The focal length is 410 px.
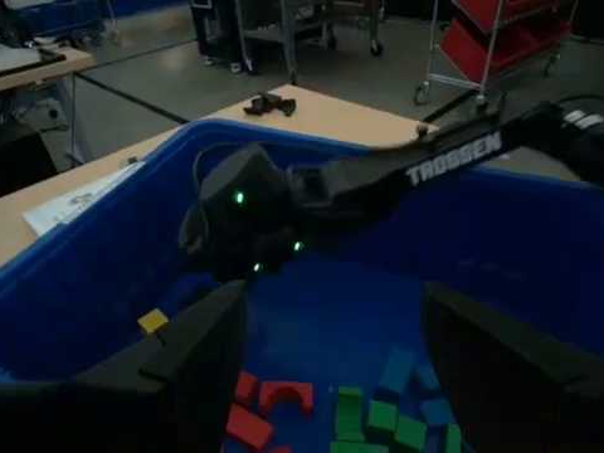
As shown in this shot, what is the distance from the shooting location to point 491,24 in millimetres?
2453

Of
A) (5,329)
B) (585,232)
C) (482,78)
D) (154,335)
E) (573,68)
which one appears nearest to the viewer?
(154,335)

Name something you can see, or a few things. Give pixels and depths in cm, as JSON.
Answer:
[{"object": "bin", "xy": [329, 308], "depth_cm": 58.9}]

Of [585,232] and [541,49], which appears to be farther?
[541,49]

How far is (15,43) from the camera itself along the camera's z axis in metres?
2.054

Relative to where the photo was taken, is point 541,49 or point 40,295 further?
point 541,49

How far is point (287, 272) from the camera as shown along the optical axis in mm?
648

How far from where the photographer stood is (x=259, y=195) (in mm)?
393

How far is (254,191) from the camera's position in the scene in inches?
15.37

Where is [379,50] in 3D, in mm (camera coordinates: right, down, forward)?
(707, -1607, 3726)

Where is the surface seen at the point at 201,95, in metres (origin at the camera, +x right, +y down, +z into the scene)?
(-0.795, -1.044, 3.231)

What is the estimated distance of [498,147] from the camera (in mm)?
399

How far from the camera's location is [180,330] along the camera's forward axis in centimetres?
7.6

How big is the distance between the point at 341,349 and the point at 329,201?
9.27 inches

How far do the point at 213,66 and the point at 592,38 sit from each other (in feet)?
10.907

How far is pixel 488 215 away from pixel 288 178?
0.889ft

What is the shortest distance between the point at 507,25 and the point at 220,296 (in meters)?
3.278

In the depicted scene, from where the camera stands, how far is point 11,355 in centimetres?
38.7
